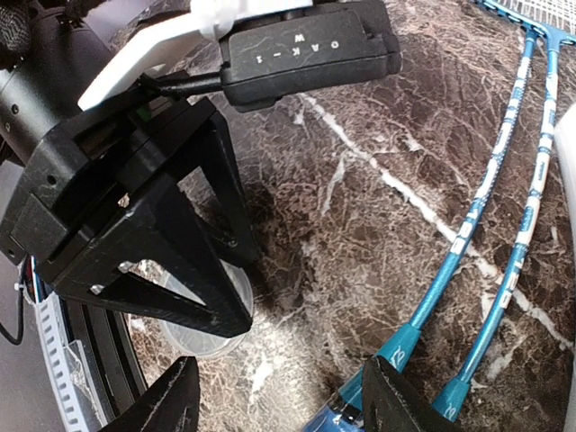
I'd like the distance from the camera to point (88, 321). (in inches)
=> I'd estimate 8.1 inches.
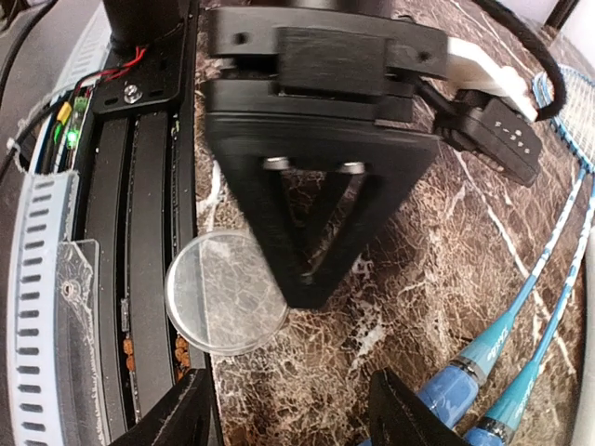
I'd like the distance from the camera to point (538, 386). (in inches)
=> I'd estimate 5.7 inches.
